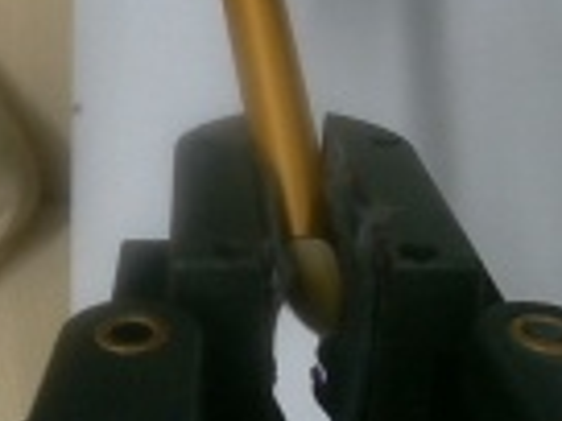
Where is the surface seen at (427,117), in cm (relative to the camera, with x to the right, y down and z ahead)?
(3.8, -2.5, 24.1)

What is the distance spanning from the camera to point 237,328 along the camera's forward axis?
81 mm

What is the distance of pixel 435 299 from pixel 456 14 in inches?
7.04

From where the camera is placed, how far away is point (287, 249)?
0.094 m

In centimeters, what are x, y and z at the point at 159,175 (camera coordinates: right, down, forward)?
(-3.3, -1.0, 23.8)

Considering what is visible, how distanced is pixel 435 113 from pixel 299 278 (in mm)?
157

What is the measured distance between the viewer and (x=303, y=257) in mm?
93

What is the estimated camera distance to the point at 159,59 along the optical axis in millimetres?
244

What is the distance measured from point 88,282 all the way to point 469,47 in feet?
0.390

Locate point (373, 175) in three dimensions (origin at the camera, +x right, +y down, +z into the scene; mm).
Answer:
(9, -4, 95)

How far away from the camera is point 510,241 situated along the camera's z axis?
0.236 meters

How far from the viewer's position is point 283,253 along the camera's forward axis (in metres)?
0.093

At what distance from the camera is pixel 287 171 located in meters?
0.097

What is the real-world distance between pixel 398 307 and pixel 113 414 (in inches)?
1.11

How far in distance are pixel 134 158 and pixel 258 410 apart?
0.164 m

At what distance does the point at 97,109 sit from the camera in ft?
0.791

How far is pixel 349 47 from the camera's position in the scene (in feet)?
0.803
